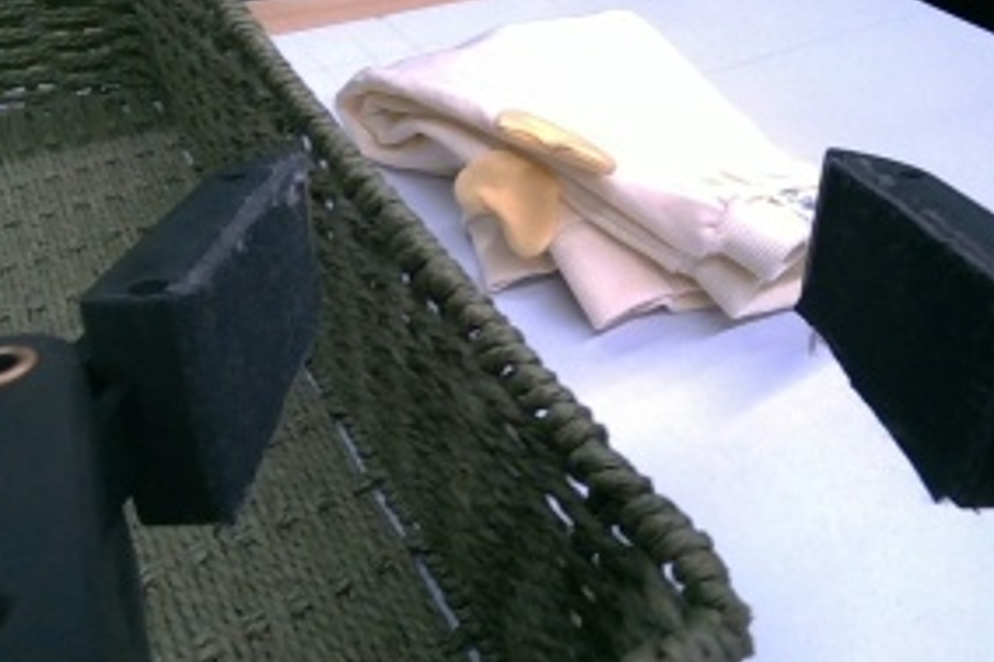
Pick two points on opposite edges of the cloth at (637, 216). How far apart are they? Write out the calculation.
Actual size ~ 17.0 cm
Edges: (447, 50), (751, 315)
Size in the image = sqrt((751 - 447)**2 + (315 - 50)**2) = 403 px
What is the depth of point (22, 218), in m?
0.302
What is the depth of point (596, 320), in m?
0.279
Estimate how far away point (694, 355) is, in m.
0.288
